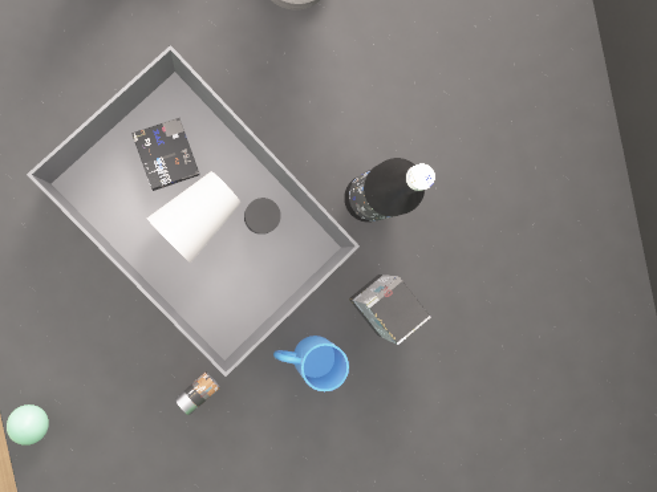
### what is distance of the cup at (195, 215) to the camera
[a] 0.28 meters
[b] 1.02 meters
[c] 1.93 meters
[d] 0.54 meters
[b]

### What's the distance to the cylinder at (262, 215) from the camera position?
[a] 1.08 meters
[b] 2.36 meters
[a]

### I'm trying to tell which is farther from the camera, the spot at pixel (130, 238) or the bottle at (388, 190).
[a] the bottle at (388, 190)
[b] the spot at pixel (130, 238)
[b]

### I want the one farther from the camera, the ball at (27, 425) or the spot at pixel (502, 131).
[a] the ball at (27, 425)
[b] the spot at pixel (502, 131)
[b]

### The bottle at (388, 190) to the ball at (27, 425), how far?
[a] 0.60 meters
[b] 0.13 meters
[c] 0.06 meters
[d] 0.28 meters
[a]

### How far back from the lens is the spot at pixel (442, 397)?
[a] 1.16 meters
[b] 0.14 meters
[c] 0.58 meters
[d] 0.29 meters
[a]

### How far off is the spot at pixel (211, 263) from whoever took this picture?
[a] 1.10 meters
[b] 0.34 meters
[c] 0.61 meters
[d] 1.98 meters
[a]

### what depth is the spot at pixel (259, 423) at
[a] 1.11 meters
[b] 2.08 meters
[a]

